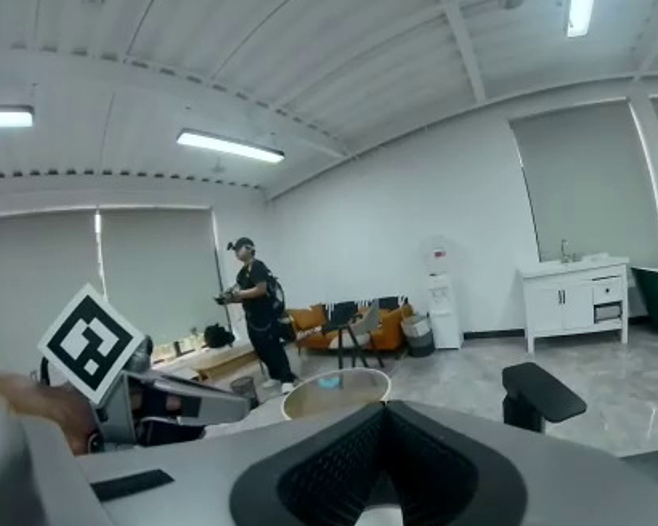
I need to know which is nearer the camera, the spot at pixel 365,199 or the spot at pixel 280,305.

the spot at pixel 280,305

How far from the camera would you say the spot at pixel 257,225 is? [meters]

4.15 m

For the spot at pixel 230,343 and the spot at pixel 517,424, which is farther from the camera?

the spot at pixel 230,343

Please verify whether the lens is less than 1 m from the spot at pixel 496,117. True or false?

false

